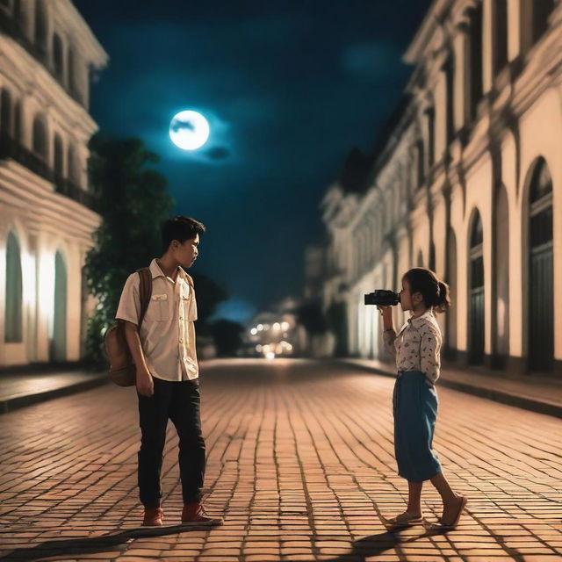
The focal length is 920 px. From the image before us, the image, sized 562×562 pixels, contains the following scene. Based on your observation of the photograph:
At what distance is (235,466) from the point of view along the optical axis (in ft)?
25.8

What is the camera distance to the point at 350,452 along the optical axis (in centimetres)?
880

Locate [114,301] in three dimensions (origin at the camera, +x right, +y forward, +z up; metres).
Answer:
(-4.70, 25.95, -0.58)

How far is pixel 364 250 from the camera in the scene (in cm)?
5403

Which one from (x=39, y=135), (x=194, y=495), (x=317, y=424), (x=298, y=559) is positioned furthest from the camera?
(x=39, y=135)

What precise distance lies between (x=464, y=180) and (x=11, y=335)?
13521 mm

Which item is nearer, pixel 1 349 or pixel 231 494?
pixel 231 494

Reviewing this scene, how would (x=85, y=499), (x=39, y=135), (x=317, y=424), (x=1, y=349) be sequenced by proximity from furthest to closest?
1. (x=39, y=135)
2. (x=1, y=349)
3. (x=317, y=424)
4. (x=85, y=499)

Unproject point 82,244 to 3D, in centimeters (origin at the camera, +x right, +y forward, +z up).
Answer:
(-706, 3275, 130)

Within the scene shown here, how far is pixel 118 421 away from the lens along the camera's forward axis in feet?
39.5

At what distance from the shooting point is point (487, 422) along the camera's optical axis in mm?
11656

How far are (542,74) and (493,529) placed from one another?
553 inches

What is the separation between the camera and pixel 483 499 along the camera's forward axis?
6.20m

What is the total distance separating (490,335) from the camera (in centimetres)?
2234

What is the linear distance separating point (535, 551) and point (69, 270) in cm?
2856

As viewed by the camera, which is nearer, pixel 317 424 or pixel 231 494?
pixel 231 494

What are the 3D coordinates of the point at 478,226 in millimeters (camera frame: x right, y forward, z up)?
(5433, 25328, 1488)

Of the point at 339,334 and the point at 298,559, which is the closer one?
the point at 298,559

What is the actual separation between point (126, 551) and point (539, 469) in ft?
13.4

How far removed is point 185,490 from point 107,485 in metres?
1.73

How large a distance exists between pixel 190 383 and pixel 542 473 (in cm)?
337

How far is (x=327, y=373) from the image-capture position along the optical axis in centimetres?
2814

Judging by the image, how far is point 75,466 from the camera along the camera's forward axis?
7.93 meters
